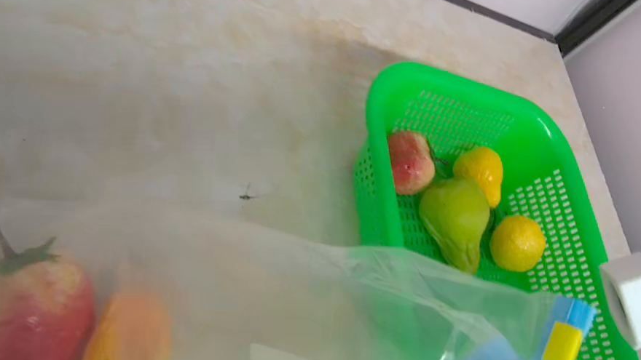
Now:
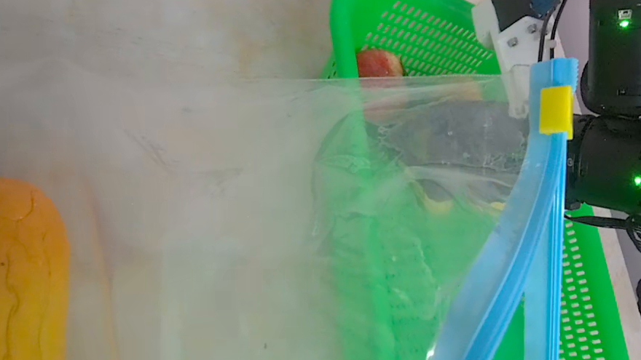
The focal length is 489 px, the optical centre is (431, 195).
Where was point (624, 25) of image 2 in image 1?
moved
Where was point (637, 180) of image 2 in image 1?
moved
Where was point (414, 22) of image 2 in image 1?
[438, 106]
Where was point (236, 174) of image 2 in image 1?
[287, 249]
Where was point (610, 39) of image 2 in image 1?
moved
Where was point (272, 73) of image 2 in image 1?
[316, 157]
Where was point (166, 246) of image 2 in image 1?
[231, 316]
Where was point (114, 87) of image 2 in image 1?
[188, 182]
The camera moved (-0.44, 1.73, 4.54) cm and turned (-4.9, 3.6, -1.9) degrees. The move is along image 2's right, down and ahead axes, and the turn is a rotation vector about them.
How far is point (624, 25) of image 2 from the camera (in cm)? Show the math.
Match in image 1: it moved, so can't triangulate
Depth ~ 26.6 cm
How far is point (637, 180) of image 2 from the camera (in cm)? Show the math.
Match in image 1: it moved, so can't triangulate
Depth ~ 28.0 cm
